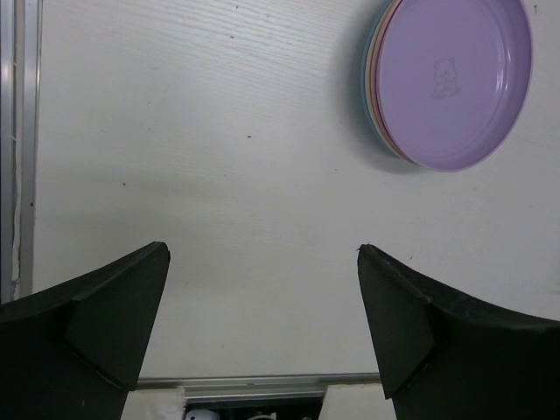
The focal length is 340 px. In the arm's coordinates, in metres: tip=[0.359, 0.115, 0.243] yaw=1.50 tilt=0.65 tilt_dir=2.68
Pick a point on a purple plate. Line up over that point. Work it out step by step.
Purple plate: at (456, 59)
Where the gripper would land: (208, 169)
Error right in the picture ≈ 0.279 m
Error up in the picture ≈ 0.115 m
Picture right, in the arm's axes = (cos(yaw), sin(yaw)) = (cos(1.50), sin(1.50)) = (0.071, 0.997)
Picture up, in the arm's axes = (-sin(yaw), cos(yaw)) = (-0.997, 0.071)
Move = error right × picture right + error up × picture up = 0.279 × (0.071, 0.997) + 0.115 × (-0.997, 0.071) = (-0.095, 0.286) m
Goal = tip + move = (0.359, 0.115) + (-0.095, 0.286) = (0.264, 0.401) m
Distance to move = √((-0.095)² + 0.286²) = 0.301 m
Lined up before the move (within 0.02 m)? 0.301 ≥ 0.02, so no
